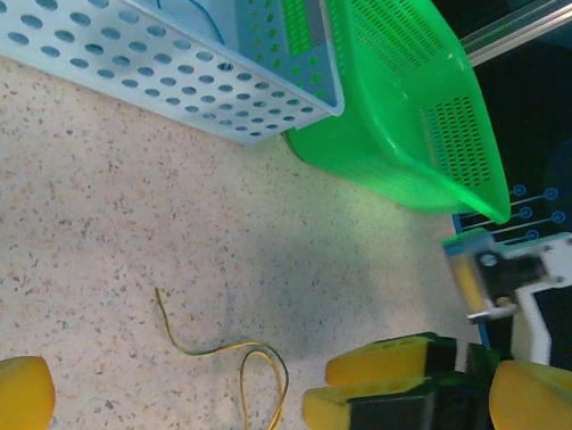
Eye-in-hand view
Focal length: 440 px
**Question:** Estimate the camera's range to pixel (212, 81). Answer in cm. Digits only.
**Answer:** 25.1

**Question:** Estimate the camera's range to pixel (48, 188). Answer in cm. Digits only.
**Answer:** 21.6

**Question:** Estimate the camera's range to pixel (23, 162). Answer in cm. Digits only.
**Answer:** 21.0

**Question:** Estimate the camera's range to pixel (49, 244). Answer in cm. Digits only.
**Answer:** 20.8

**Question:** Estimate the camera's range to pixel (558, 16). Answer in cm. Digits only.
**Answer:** 68.5

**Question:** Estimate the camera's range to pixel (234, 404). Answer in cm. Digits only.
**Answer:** 26.8

